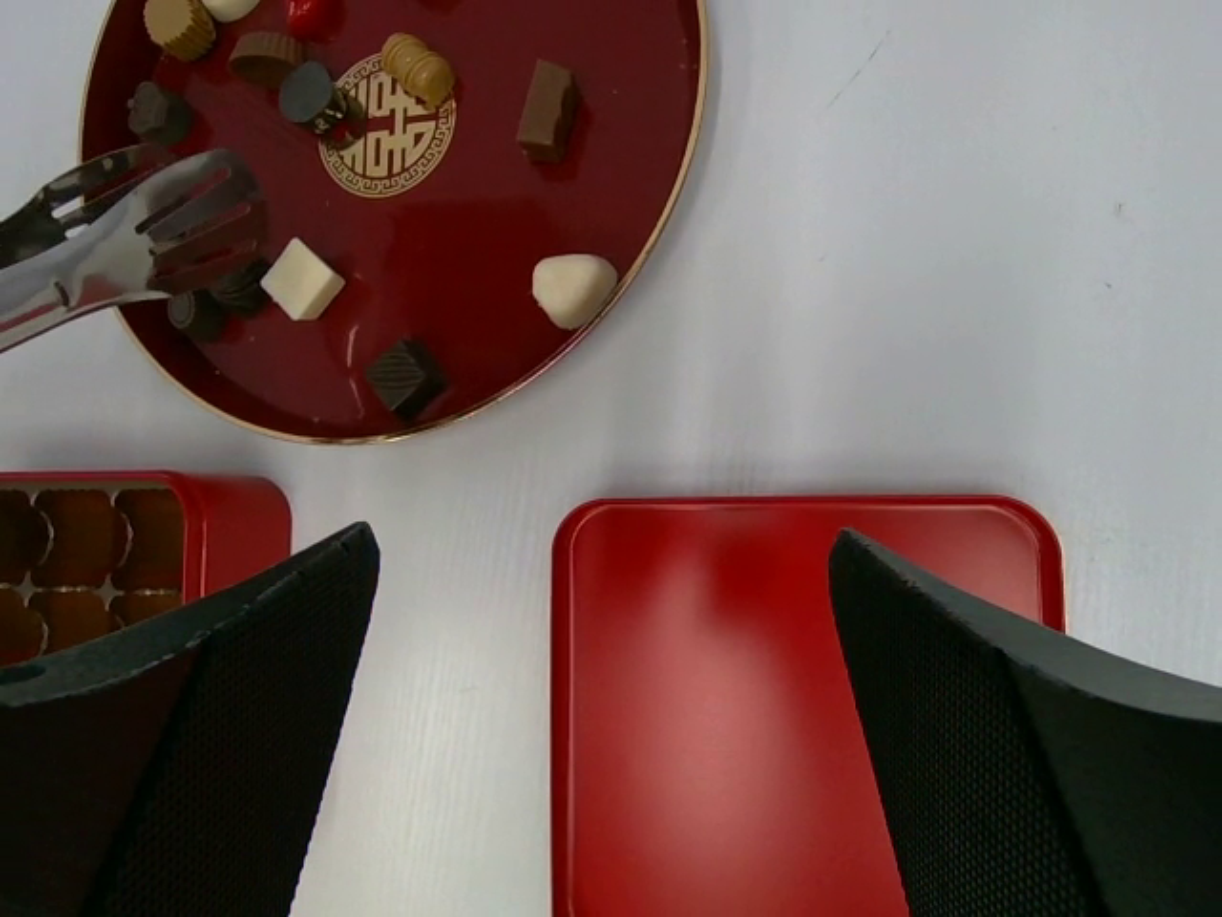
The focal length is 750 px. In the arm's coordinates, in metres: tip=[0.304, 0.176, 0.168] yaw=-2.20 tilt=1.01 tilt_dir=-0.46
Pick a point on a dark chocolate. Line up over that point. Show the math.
Dark chocolate: pixel (405, 377)
Spot straight below the gripper: (704, 548)
Error right in the image ≈ -0.121 m
Error up in the image ≈ 0.070 m
Image right, in the arm's axes = (cos(yaw), sin(yaw)) = (cos(-2.20), sin(-2.20)) = (-0.589, -0.808)
Image up, in the arm's axes = (-sin(yaw), cos(yaw)) = (0.808, -0.589)
Move = error right × image right + error up × image up = -0.121 × (-0.589, -0.808) + 0.070 × (0.808, -0.589) = (0.128, 0.057) m
Goal = tip + move = (0.304, 0.176) + (0.128, 0.057) = (0.432, 0.233) m
Distance to move = √(0.128² + 0.057²) = 0.140 m
Lined up already (within 0.02 m)? 0.140 ≥ 0.02, so no
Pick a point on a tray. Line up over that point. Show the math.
Tray: pixel (715, 793)
Spot straight below the gripper: (704, 548)
Error right in the image ≈ 0.002 m
Error up in the image ≈ -0.093 m
Image right, in the arm's axes = (cos(yaw), sin(yaw)) = (cos(-2.20), sin(-2.20)) = (-0.589, -0.808)
Image up, in the arm's axes = (-sin(yaw), cos(yaw)) = (0.808, -0.589)
Move = error right × image right + error up × image up = 0.002 × (-0.589, -0.808) + (-0.093) × (0.808, -0.589) = (-0.076, 0.053) m
Goal = tip + move = (0.304, 0.176) + (-0.076, 0.053) = (0.228, 0.229) m
Distance to move = √((-0.076)² + 0.053²) = 0.093 m
Lined up already (within 0.02 m)? 0.093 ≥ 0.02, so no
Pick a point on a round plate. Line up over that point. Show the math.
Round plate: pixel (434, 218)
Spot straight below the gripper: (704, 548)
Error right in the image ≈ -0.117 m
Error up in the image ≈ 0.144 m
Image right, in the arm's axes = (cos(yaw), sin(yaw)) = (cos(-2.20), sin(-2.20)) = (-0.589, -0.808)
Image up, in the arm's axes = (-sin(yaw), cos(yaw)) = (0.808, -0.589)
Move = error right × image right + error up × image up = -0.117 × (-0.589, -0.808) + 0.144 × (0.808, -0.589) = (0.185, 0.010) m
Goal = tip + move = (0.304, 0.176) + (0.185, 0.010) = (0.489, 0.186) m
Distance to move = √(0.185² + 0.010²) = 0.185 m
Lined up already (within 0.02 m)? 0.185 ≥ 0.02, so no
